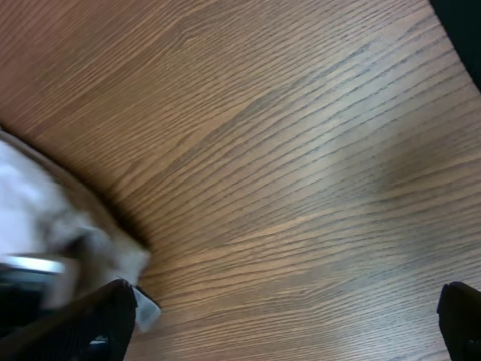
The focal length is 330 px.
Q: Which direction and how far sideways to align the fingertips with the cloth near (36, 212), in cm? Number only. Positive means left.
A: 26.8
Q: Robot, how far forward along the approach axis is the cloth near (36, 212) from your fingertips, in cm? Number only.
A: 22.4
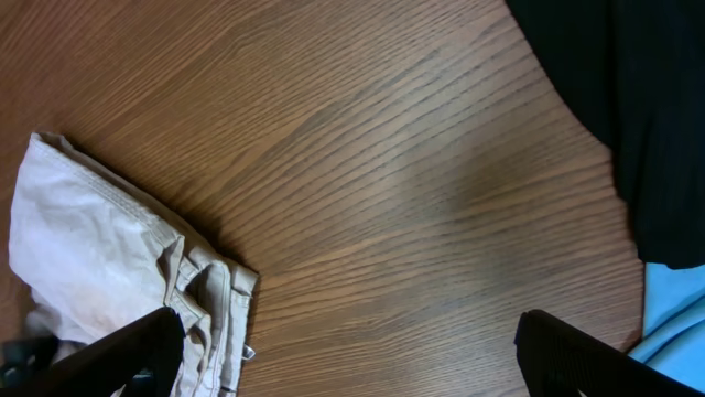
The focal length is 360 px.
Q: Which direction and how far sideways to align the fingertips with the cloth near (111, 259), in cm? Number only. Count left as positive.
A: 22.5
Q: Robot, how far forward along the approach axis is the cloth near (111, 259) from your fingertips, in cm? Number only.
A: 20.5
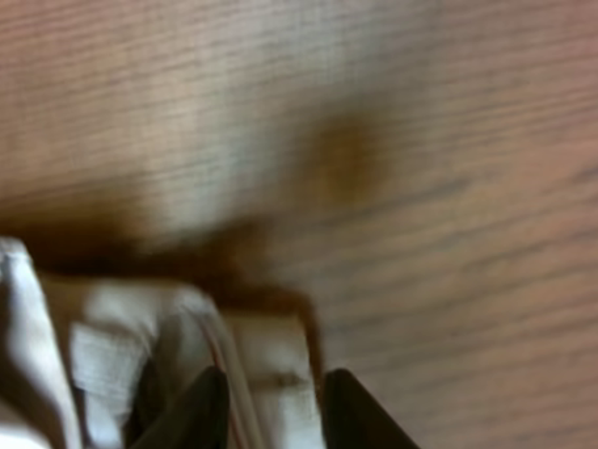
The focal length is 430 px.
Q: Which direction and how far sideways to align the fingertips with the cloth near (8, 348), in cm? Number only. Positive means left.
A: 8.2
Q: Robot, how far forward along the approach axis is the cloth near (8, 348) from your fingertips, in cm? Number only.
A: 3.2
